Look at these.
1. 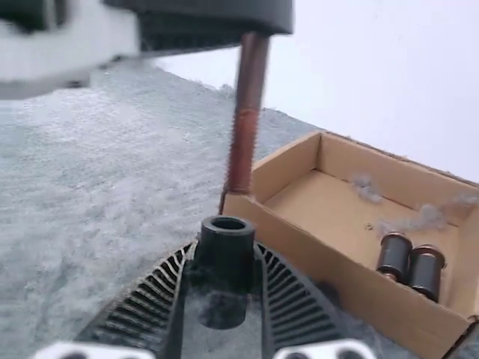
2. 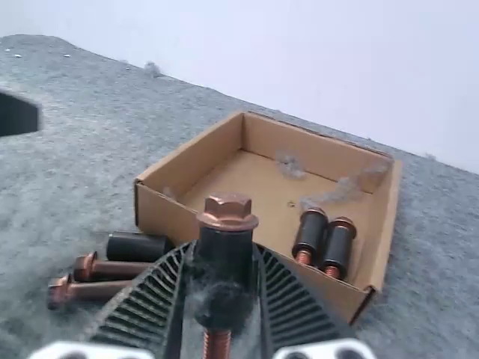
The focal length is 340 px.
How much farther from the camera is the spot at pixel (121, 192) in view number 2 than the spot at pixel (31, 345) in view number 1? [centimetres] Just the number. 11.7
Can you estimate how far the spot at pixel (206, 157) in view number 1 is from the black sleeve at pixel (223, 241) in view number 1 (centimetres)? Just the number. 23.6
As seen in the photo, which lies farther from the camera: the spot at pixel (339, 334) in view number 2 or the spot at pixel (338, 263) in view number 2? spot at pixel (338, 263) in view number 2
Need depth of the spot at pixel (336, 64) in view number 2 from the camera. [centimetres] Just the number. 39.9
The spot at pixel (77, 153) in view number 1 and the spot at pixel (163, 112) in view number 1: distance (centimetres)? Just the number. 13.7
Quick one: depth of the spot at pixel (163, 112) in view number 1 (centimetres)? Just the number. 43.2
